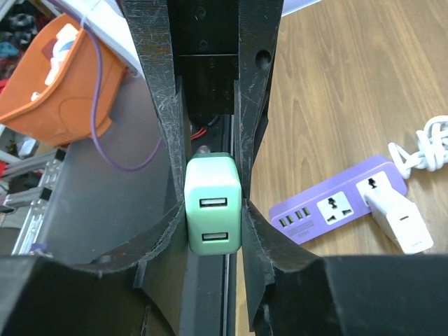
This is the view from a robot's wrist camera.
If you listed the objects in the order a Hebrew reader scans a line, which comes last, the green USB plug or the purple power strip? the green USB plug
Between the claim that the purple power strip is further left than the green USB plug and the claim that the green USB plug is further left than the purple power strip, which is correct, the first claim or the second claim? the second claim
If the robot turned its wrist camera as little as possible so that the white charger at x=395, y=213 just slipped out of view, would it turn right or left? left
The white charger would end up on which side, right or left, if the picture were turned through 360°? right
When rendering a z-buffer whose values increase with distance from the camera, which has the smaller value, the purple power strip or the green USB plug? the green USB plug
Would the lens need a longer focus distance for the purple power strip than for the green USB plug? yes
